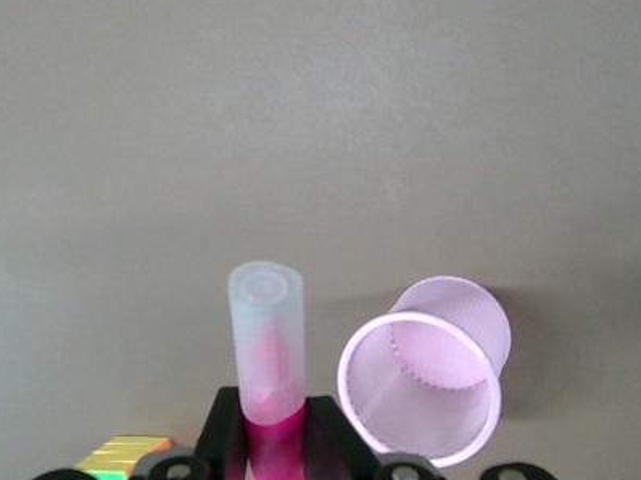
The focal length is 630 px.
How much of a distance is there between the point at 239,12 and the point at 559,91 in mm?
227

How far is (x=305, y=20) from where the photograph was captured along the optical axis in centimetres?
42.6

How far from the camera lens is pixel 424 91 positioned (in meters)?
0.406

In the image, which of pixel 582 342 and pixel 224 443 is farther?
pixel 582 342

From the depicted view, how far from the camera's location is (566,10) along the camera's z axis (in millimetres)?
365

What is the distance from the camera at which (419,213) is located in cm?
42.3

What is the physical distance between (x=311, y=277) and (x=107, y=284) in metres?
0.192

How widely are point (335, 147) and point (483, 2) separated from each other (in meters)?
0.135

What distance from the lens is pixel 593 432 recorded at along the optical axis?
1.337ft

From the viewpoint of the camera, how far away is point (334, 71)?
16.76 inches

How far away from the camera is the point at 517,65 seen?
15.03 inches

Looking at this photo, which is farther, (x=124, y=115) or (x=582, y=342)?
(x=124, y=115)

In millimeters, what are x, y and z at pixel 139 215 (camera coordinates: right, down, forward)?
(-148, -21, 510)

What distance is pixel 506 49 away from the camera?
0.382m

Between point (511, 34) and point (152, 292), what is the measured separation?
33.9 centimetres

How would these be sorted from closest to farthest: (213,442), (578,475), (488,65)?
(213,442), (488,65), (578,475)

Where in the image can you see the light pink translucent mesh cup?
[424,369]

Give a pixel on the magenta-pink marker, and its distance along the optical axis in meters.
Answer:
(271, 443), 0.147 meters

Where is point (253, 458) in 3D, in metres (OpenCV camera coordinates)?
(-0.016, 0.052, 0.152)
